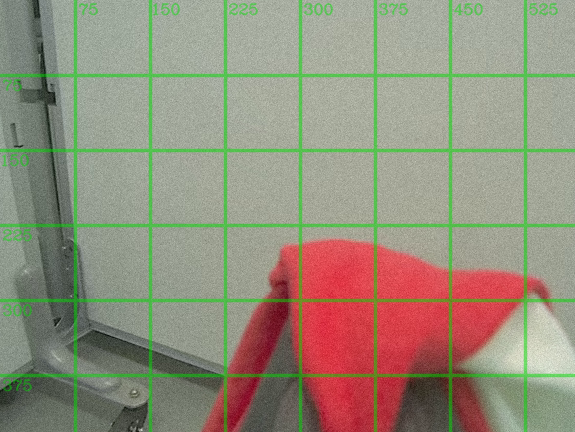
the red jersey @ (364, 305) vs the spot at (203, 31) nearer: red jersey @ (364, 305)
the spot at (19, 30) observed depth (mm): 725
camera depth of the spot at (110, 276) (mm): 921
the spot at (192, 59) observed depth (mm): 712
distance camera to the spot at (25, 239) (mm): 800
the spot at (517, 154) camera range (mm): 566
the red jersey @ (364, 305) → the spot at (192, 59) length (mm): 685
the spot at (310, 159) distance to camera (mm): 683
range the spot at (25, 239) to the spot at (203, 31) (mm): 415
